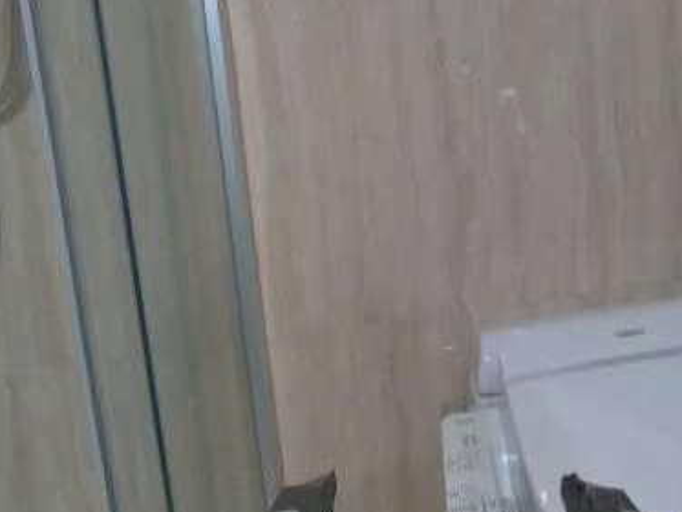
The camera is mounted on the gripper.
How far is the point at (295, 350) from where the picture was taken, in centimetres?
Approx. 112.5cm.
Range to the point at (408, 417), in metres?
Approx. 1.130m.
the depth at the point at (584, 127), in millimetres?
Approx. 1013mm.
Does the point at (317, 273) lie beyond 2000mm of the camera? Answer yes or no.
No.
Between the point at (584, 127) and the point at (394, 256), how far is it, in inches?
Approx. 14.9in.
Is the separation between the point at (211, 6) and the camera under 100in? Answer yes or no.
Yes.
